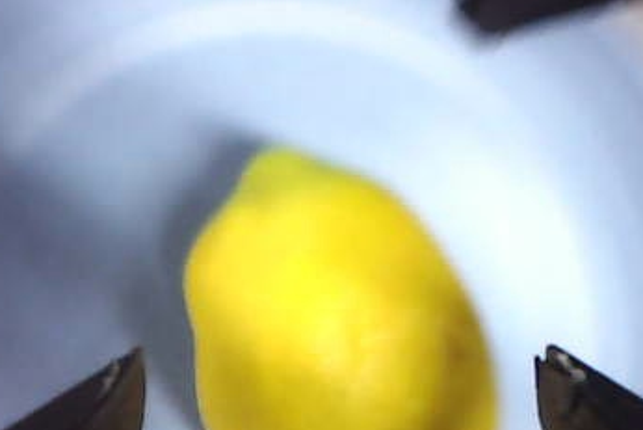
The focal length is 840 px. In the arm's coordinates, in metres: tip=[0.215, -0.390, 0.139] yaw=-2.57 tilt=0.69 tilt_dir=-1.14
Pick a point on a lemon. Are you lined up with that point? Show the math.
Lemon: pixel (344, 380)
Going straight down, the gripper lands at: (328, 395)
Gap right in the picture ≈ 0.003 m
Gap up in the picture ≈ 0.003 m
Picture right, in the arm's axes = (cos(yaw), sin(yaw)) = (cos(-2.57), sin(-2.57)) = (-0.841, -0.541)
Picture up, in the arm's axes = (-sin(yaw), cos(yaw)) = (0.541, -0.841)
Move = gap right * picture right + gap up * picture up = 0.003 * (-0.841, -0.541) + 0.003 * (0.541, -0.841) = (-0.001, -0.004) m
Target = tip + move = (0.215, -0.390) + (-0.001, -0.004) = (0.214, -0.394) m
Length of the move = sqrt((-0.001)^2 + (-0.004)^2) = 0.004 m
Lined up (within 0.02 m)? 0.004 < 0.02, so yes
